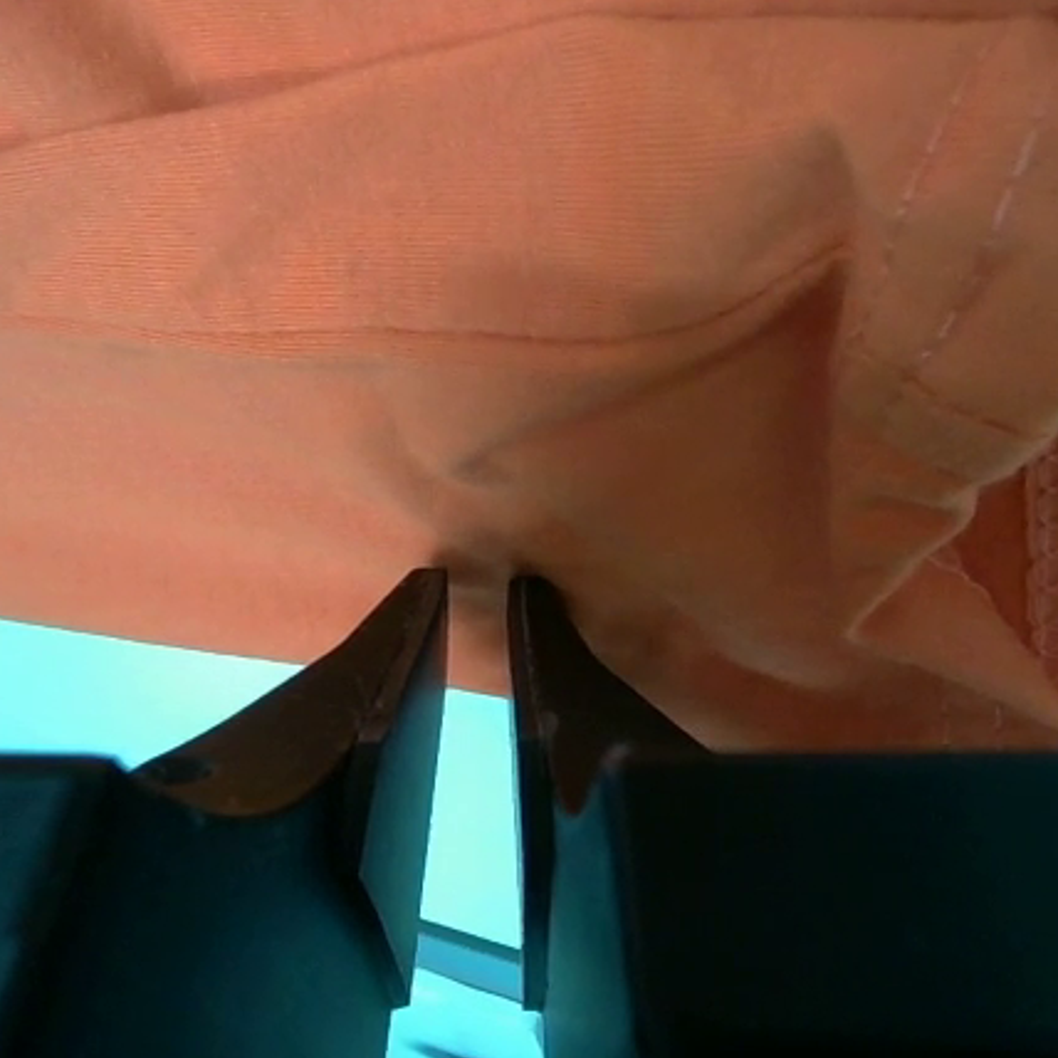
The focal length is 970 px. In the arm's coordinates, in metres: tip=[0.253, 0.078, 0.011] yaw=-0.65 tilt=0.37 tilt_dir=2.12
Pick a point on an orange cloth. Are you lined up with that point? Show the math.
Orange cloth: at (794, 268)
Spot straight below the gripper: (477, 598)
Error right in the image: about 0.036 m
Error up in the image: about 0.064 m
Image right, in the arm's axes = (cos(yaw), sin(yaw)) = (cos(-0.65), sin(-0.65)) = (0.796, -0.605)
Image up, in the arm's axes = (-sin(yaw), cos(yaw)) = (0.605, 0.796)
Move = error right * image right + error up * image up = 0.036 * (0.796, -0.605) + 0.064 * (0.605, 0.796) = (0.067, 0.029) m
Target = tip + move = (0.253, 0.078) + (0.067, 0.029) = (0.320, 0.107) m
Distance to move = sqrt(0.067^2 + 0.029^2) = 0.073 m
Lined up (within 0.02 m)? 0.073 >= 0.02, so no
